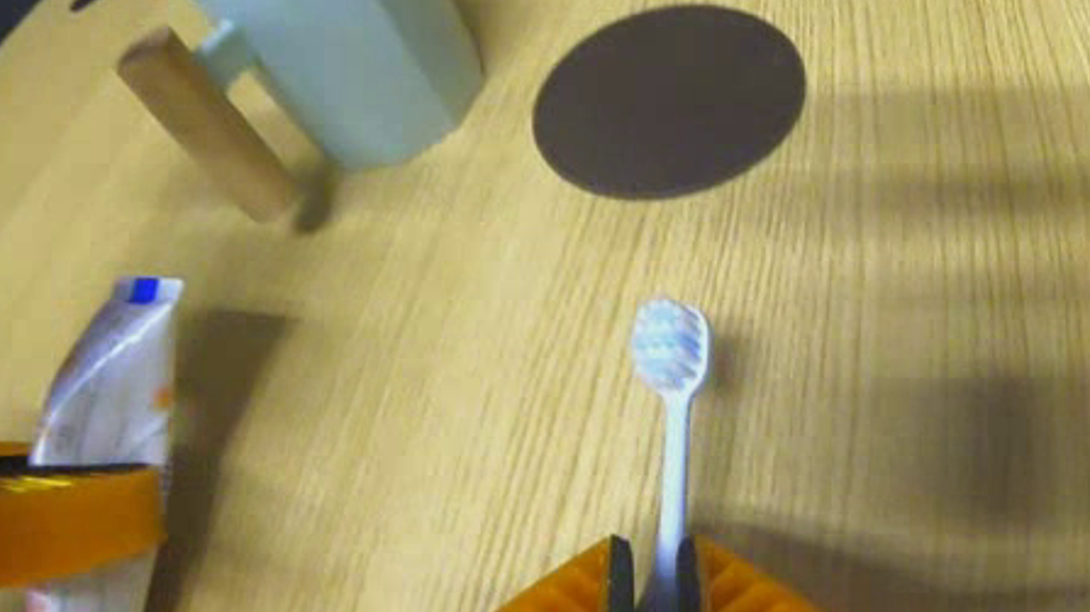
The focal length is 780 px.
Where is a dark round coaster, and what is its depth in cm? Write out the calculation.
Location: (674, 88)
Opposite edges: (537, 145), (799, 58)
Apparent size = sqrt((799 - 537)**2 + (145 - 58)**2) = 276 px
Actual size ~ 8.8 cm
Depth = focal length * actual size / apparent size = 780 * 8.8 / 276 = 24.9 cm
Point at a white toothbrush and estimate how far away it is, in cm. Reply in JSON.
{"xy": [674, 332], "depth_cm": 17.3}
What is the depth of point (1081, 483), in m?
0.143
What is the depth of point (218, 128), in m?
0.194
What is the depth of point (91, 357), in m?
0.163
